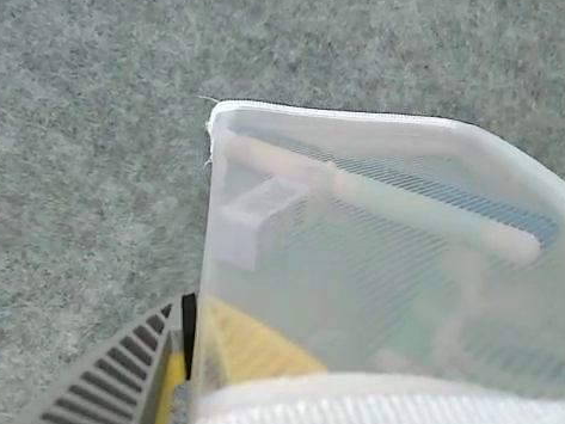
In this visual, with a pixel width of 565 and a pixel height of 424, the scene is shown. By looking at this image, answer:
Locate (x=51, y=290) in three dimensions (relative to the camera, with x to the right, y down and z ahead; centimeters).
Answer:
(-10.9, 3.7, 24.8)

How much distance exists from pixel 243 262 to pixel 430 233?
70 mm

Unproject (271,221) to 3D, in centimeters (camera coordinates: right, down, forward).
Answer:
(-0.4, 0.3, 19.0)

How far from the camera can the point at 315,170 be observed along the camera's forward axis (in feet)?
0.64

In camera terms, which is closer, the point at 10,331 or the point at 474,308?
the point at 474,308

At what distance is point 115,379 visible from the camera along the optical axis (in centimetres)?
7.3

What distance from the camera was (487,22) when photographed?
0.948ft

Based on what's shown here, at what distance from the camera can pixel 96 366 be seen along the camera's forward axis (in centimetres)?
7.5

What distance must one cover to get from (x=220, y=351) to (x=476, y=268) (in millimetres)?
151

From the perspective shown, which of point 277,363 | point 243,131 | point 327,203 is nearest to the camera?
point 277,363

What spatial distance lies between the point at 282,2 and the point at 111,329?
0.582 ft

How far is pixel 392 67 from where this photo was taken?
279 mm

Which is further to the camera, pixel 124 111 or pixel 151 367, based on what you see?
pixel 124 111

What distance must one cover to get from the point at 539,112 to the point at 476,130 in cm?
5.9

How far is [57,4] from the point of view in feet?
0.80

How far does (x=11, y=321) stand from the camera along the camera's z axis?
245 millimetres

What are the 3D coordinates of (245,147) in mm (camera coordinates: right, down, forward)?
(-14, -24, 202)

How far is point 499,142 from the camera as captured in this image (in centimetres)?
25.7

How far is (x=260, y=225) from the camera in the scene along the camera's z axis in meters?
0.19

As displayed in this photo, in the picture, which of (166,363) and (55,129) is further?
(55,129)

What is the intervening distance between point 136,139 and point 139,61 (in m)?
0.04

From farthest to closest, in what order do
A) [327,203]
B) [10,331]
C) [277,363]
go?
[10,331]
[327,203]
[277,363]

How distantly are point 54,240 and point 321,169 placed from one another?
0.14m
